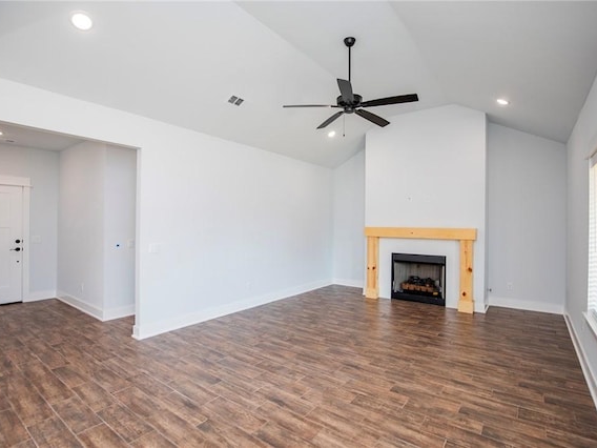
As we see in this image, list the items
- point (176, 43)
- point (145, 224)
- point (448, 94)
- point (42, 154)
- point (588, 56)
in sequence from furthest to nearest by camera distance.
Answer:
1. point (42, 154)
2. point (448, 94)
3. point (145, 224)
4. point (176, 43)
5. point (588, 56)

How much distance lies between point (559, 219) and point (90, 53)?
6.89m

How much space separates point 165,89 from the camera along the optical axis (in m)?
3.75

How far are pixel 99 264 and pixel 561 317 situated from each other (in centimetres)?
743

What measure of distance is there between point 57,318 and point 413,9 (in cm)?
626

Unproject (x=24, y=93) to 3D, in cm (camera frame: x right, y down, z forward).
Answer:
(-266, -127, 312)

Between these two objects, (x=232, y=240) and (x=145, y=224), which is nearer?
(x=145, y=224)

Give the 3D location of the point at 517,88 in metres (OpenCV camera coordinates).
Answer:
(2.61, -1.61, 3.72)

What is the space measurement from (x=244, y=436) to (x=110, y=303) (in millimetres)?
3748

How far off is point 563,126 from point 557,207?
5.08 feet

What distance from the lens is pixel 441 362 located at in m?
3.35

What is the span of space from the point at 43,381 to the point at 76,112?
8.99 ft

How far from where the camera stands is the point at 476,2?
2.36 m

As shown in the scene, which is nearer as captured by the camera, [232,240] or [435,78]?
[435,78]

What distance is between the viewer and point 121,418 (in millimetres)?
2444

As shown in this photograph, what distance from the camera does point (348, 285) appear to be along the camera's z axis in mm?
7511

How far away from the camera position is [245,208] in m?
5.58

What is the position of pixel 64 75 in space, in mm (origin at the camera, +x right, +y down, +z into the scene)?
(-2287, -1455, 3137)

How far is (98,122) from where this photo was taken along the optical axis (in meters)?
3.67

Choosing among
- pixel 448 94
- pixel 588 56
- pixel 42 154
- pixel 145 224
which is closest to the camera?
pixel 588 56

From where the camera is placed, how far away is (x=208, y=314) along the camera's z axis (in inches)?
193

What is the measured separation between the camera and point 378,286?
6.29 meters
